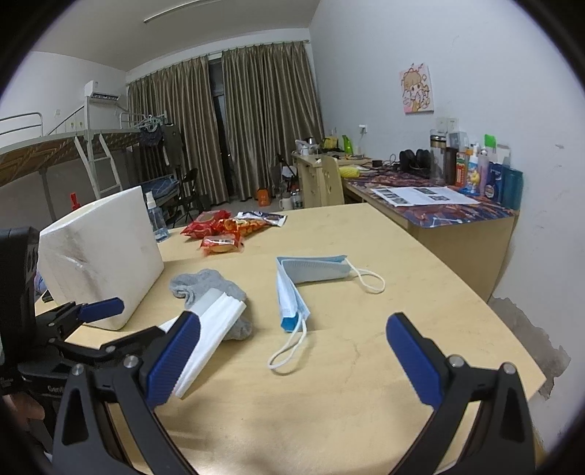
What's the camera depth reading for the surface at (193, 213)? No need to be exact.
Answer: 3.2 meters
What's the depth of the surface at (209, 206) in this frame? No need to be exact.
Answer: 3.4 meters
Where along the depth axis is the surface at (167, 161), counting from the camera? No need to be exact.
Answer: 2.8 meters
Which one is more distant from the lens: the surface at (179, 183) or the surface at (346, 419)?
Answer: the surface at (179, 183)
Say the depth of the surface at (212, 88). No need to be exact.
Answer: 2.9 meters
